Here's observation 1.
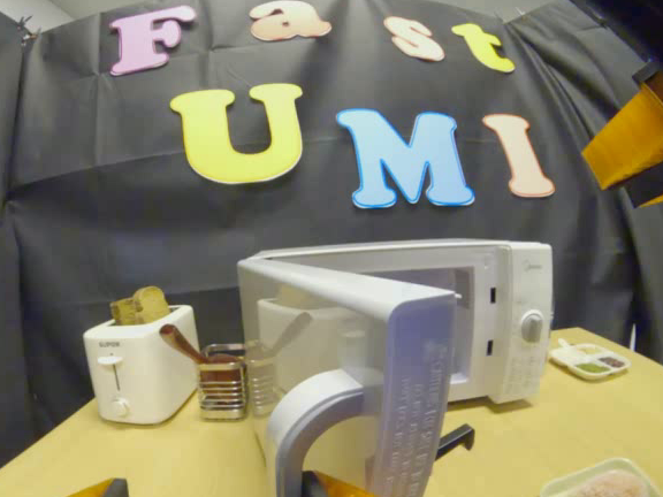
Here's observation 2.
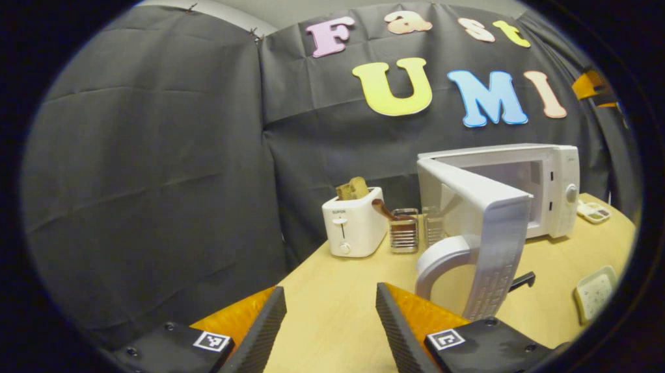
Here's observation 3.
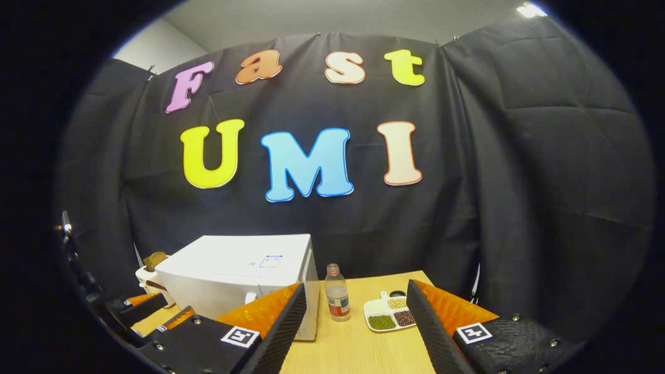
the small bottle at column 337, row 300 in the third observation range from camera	436 millimetres.
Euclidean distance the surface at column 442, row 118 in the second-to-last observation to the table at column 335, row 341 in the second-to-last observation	940 millimetres.
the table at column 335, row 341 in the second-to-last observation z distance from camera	248 millimetres.
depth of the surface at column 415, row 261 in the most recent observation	750 millimetres.
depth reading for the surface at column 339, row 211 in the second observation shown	534 millimetres.
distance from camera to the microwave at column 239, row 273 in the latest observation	359 millimetres.
